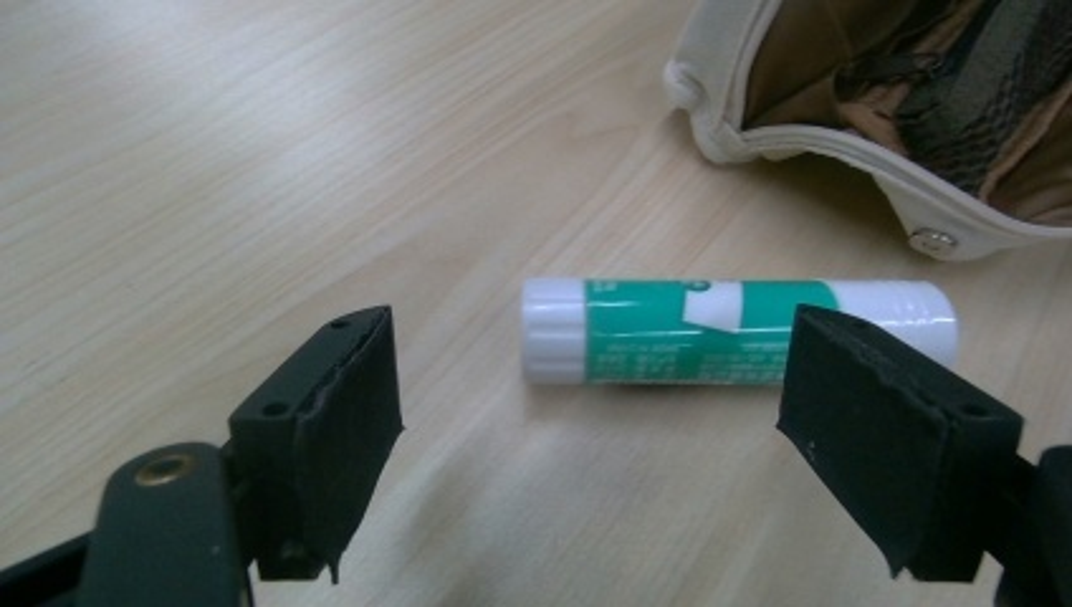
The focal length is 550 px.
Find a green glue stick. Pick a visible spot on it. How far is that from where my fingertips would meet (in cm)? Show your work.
Where the fingertips would meet: pixel (583, 340), depth ≈ 11.4 cm
Green glue stick: pixel (615, 332), depth ≈ 12.4 cm
Ahead = object depth - fingertip depth = 12.4 - 11.4 = 1.0 cm
Right of the fingertips ≈ 0.8 cm
Down from the fingertips ≈ -0.1 cm
Distance = √(ahead² + right² + down²) = √(1.0² + 0.8² + (-0.1)²) = 1.3 cm
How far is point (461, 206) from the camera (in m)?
0.174
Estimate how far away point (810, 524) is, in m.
0.125
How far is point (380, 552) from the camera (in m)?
0.122
